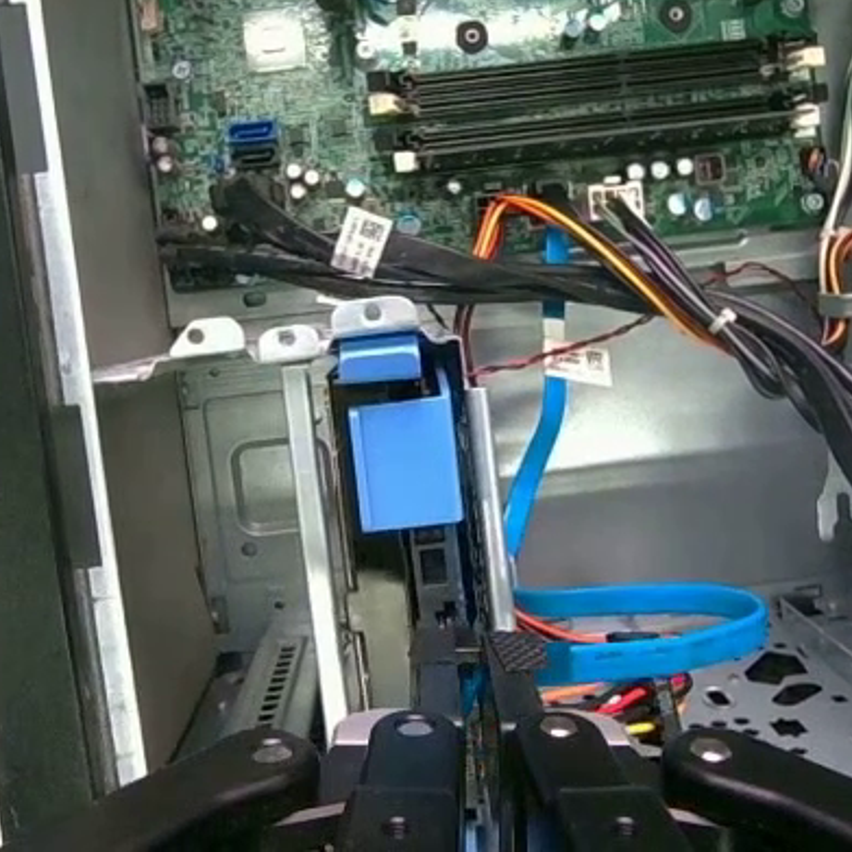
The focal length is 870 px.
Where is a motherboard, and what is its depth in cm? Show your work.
Position in the image: (408, 14)
Edges: (134, 27), (811, 27)
Span in the image = 811 - 134 = 677 px
Actual span ≈ 24.6 cm
Distance = focal length · actual span / span in the image = 870 · 24.6 / 677 = 31.6 cm
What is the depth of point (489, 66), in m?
0.310
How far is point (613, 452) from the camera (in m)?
0.339
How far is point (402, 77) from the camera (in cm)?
30.0
